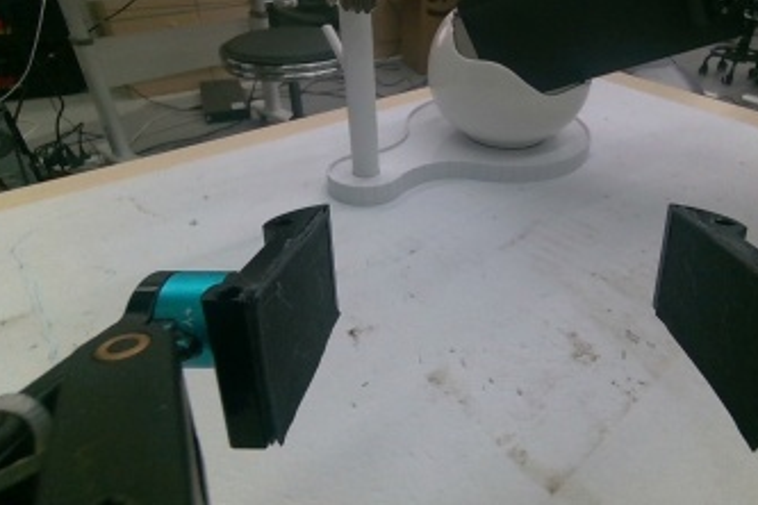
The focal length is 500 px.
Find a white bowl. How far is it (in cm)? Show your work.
Location: (495, 108)
Opposite edges: (431, 58), (562, 127)
Size in pixels = √((562 - 431)² + (127 - 58)²) = 148 px
Real size ≈ 11.6 cm
Depth = focal length × real size / size in pixels = 500 × 11.6 / 148 = 39.2 cm
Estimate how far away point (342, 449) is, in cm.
20.1
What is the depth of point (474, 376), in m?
0.234
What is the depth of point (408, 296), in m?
0.278
